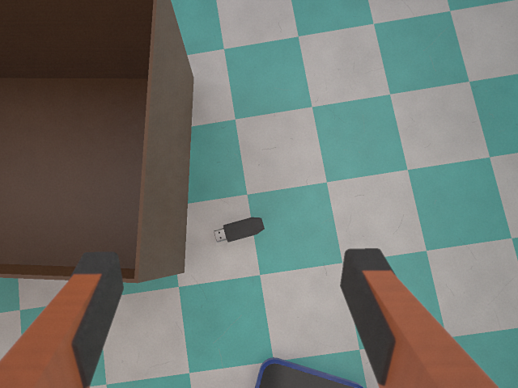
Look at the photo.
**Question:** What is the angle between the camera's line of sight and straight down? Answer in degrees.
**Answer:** 9

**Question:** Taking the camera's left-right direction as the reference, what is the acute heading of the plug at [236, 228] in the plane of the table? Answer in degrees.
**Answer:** 16

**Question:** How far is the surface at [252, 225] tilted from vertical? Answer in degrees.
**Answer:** 88

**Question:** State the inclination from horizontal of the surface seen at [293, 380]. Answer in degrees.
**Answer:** 0

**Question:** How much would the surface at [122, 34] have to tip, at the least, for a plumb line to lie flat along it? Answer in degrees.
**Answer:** 0

